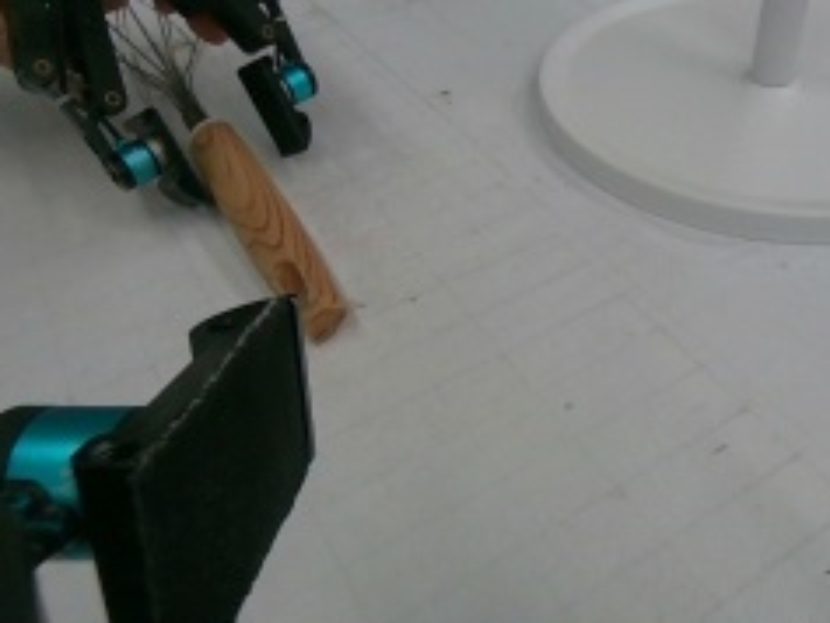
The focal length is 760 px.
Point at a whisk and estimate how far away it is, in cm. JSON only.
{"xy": [159, 50], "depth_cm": 39.9}
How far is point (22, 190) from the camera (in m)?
0.312
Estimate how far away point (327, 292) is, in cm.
24.3
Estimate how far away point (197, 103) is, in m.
0.357
